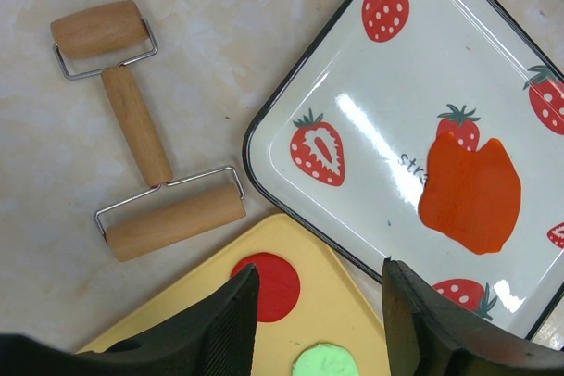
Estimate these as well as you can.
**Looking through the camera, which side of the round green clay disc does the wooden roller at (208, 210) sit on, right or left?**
left

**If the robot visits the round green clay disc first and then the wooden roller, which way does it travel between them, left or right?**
left

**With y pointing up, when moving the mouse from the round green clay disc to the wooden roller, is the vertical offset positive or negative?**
positive

